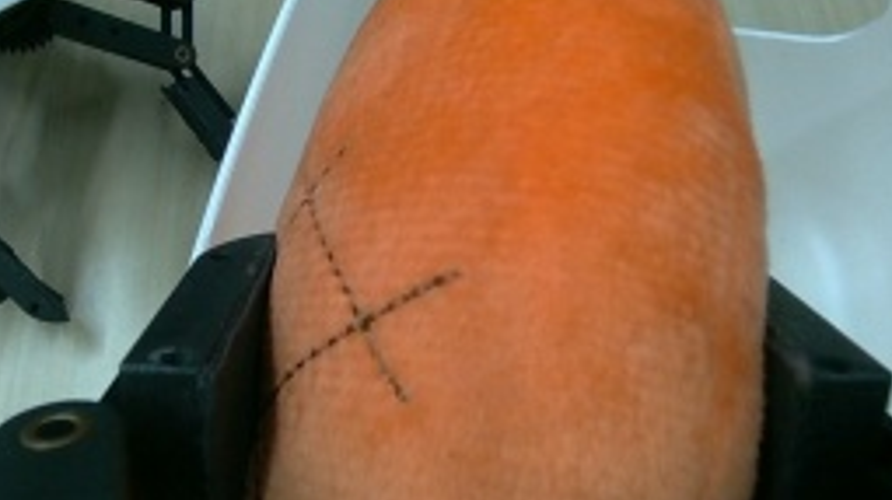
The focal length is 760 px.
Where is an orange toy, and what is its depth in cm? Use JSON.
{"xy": [526, 250], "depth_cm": 6.6}
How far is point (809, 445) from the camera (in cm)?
7.1
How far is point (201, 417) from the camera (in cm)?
6.8
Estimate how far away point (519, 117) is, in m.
0.070
